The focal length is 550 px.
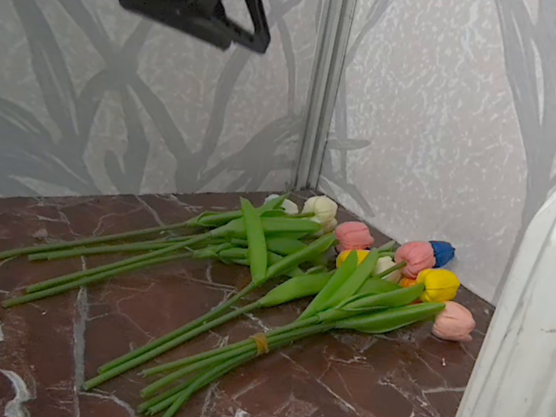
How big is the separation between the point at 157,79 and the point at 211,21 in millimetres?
418

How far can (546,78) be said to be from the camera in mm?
601

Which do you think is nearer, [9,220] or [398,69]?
[9,220]

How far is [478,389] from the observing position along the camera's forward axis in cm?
27.2

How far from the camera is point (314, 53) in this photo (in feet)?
2.876

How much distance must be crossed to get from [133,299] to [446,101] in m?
0.456

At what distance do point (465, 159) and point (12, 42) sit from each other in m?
0.520

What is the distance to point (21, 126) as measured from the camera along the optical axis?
2.328ft

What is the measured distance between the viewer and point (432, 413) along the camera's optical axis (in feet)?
1.356

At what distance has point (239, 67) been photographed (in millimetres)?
823

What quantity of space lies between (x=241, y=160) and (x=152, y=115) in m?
0.148

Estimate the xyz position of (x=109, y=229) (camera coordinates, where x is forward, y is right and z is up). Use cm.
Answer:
(61.4, -16.1, -2.4)

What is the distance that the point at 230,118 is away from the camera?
84.2 centimetres

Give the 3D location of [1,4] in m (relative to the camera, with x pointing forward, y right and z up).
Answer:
(0.662, -0.265, 0.188)

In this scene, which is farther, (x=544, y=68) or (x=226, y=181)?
(x=226, y=181)

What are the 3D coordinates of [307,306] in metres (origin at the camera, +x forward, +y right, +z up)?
(0.536, 0.031, -0.091)

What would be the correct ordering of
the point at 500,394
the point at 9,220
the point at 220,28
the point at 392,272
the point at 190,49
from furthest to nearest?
the point at 190,49 → the point at 9,220 → the point at 392,272 → the point at 220,28 → the point at 500,394

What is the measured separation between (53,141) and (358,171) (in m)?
0.397

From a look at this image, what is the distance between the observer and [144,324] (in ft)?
1.544

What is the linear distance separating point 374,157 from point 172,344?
1.553ft

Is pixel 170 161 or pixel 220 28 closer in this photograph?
pixel 220 28

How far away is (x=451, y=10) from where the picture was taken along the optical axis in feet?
2.314

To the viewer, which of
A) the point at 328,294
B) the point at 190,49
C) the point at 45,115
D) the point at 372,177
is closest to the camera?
the point at 328,294
